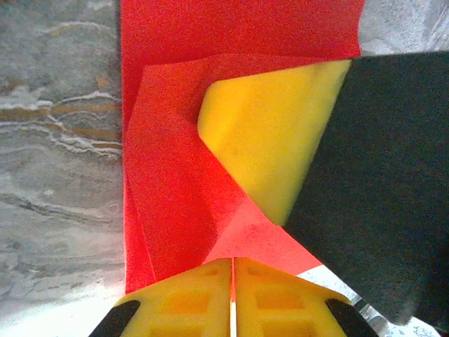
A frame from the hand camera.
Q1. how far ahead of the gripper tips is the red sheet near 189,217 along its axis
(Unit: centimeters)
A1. Approximately 0.9 cm.

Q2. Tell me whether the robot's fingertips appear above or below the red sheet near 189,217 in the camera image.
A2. The robot's fingertips appear below the red sheet near 189,217 in the camera image.

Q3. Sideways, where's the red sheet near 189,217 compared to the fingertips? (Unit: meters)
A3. I'd say 0.015 m left.

